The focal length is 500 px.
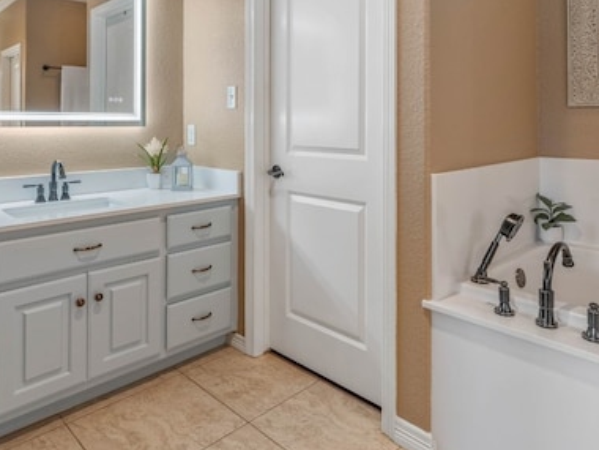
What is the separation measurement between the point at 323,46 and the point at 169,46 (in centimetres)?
110

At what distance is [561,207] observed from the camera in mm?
2305

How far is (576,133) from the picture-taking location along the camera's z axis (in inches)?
90.5

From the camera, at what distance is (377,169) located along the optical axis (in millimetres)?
2000

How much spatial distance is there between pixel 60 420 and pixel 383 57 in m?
1.89

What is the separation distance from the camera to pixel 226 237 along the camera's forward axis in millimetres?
2549

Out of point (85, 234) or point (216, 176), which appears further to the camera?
point (216, 176)

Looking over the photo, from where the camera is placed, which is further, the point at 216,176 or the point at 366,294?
the point at 216,176

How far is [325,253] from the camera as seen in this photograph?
2263 millimetres

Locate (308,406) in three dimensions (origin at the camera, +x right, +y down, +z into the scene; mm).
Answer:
(39, 759, 2151)

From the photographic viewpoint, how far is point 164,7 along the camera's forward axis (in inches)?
108

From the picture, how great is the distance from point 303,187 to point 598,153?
1.36 metres

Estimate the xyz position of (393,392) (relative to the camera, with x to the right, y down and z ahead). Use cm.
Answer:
(35, 62, 189)

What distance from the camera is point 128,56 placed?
2.66 meters

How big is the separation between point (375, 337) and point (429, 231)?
0.59 m

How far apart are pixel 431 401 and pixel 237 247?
48.7 inches

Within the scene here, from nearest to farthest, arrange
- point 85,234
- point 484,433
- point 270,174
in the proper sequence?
point 484,433
point 85,234
point 270,174

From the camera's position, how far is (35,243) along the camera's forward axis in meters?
1.88

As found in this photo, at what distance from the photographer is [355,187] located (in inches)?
82.4

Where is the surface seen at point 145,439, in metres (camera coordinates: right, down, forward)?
(-0.58, 0.80, 1.94)

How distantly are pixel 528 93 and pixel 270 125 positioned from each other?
1.24 meters

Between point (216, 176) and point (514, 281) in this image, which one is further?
point (216, 176)

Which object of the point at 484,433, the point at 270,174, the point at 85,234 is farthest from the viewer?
the point at 270,174
